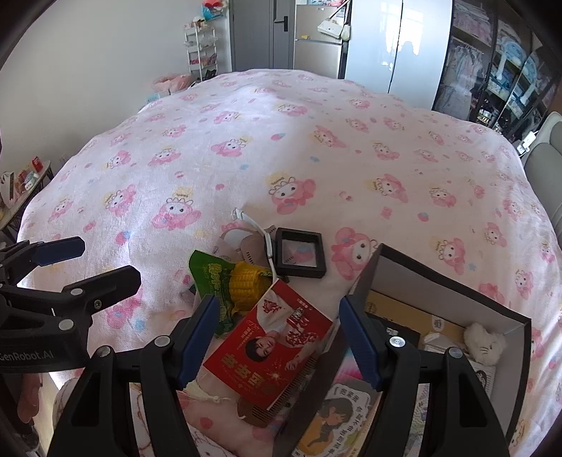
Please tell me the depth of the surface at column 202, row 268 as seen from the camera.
About 24.4 cm
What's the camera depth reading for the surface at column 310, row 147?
About 45.4 cm
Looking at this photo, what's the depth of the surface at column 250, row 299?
About 25.1 cm
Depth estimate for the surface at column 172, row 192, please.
About 38.1 cm
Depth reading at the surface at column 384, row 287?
About 24.4 cm
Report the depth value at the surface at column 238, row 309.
About 25.8 cm
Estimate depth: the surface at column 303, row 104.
About 60.1 cm
